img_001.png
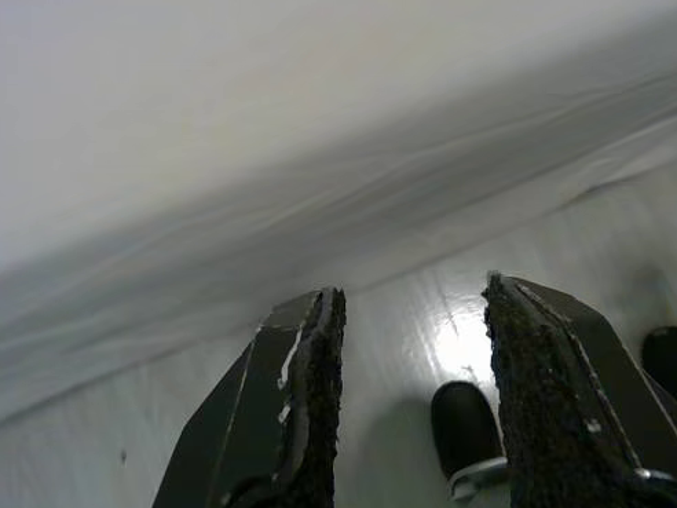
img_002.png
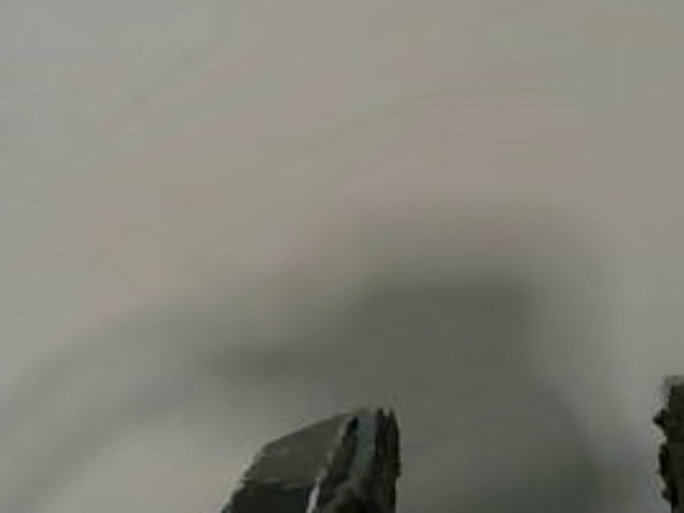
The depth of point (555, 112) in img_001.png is 25.3 cm.
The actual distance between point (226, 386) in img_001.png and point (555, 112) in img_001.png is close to 22.7 cm.
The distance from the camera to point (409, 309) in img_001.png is 65.6 cm.
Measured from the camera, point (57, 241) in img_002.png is 20.1 cm away.
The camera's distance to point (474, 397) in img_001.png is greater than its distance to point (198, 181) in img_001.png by 41.0 cm.
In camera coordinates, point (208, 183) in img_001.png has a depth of 21.8 cm.
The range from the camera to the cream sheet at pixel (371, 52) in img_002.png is 19.5 cm.
